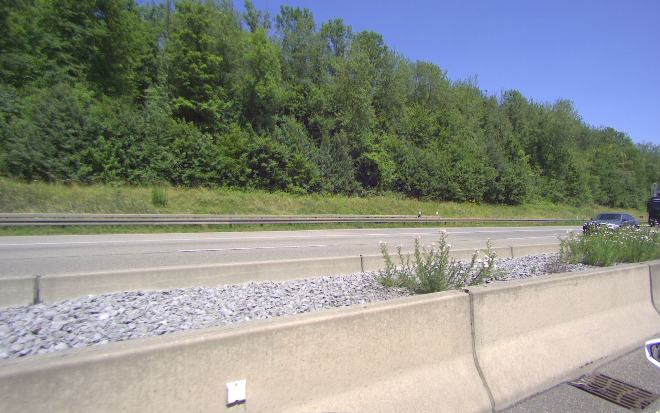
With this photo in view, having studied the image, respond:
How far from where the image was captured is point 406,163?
38.0 metres

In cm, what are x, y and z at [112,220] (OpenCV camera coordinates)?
(-1108, 56, 1706)

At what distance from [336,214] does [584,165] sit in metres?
71.3

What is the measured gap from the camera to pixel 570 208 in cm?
5290

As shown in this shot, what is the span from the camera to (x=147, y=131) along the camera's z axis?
83.1ft

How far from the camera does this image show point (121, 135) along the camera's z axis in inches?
933

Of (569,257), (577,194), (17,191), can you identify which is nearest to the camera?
(569,257)

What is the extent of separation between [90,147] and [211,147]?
28.5 ft

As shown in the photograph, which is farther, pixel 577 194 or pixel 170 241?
pixel 577 194

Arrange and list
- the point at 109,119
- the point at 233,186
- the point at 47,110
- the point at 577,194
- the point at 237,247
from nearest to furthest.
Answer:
the point at 237,247 → the point at 47,110 → the point at 109,119 → the point at 233,186 → the point at 577,194

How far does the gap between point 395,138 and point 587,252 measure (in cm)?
3475

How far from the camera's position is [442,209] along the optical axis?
36658 mm

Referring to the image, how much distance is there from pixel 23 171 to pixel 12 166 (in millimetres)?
578

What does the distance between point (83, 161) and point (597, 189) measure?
86.2 metres

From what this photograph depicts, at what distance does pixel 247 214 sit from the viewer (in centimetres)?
2375

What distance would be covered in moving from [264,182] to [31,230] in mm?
16372

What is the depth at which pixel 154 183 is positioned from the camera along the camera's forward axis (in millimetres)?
24082

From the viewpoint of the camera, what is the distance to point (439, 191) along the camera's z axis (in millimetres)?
42129

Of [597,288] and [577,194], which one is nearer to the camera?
[597,288]

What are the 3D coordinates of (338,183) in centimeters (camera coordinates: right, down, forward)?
(56, -233, 3278)

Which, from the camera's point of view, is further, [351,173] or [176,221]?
[351,173]

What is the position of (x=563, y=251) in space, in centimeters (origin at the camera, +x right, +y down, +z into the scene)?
(453, 79, 663)

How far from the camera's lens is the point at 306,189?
3146 cm
